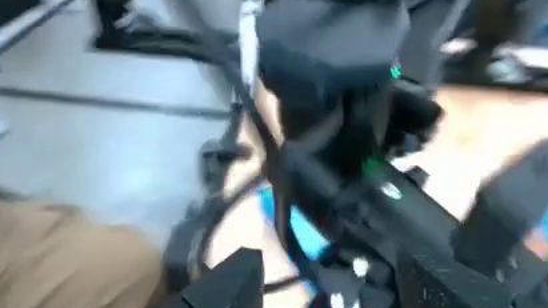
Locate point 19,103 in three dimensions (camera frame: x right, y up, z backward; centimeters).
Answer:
(-120.8, 23.7, -211.0)

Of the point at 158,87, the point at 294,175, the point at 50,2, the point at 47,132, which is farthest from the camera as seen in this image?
the point at 50,2

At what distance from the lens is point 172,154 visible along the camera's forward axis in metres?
1.85

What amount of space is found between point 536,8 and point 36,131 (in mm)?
2695

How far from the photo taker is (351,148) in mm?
208

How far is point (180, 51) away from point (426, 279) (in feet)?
2.31

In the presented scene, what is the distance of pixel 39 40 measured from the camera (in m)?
2.65

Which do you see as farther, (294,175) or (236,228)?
(236,228)

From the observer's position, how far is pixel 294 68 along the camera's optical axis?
181 mm

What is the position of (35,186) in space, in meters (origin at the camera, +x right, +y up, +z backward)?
(-0.909, -0.124, -1.670)

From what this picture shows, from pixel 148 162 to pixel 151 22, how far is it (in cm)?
110.8

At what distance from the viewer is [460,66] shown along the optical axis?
707mm

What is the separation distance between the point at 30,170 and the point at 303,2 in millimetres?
1827

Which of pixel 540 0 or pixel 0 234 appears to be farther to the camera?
pixel 540 0

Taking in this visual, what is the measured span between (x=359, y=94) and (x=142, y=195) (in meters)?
1.56

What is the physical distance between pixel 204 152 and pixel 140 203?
115.6cm

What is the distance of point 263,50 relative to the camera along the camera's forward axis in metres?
0.19

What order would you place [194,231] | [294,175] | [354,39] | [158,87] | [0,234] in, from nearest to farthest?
[354,39], [294,175], [194,231], [0,234], [158,87]

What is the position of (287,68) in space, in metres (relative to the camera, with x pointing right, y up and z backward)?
(0.006, 0.035, -0.183)

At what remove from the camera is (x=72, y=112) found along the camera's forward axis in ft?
6.78

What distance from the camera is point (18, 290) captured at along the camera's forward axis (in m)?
0.65

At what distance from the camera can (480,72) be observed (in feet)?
2.31

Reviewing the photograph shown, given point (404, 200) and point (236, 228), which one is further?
point (236, 228)
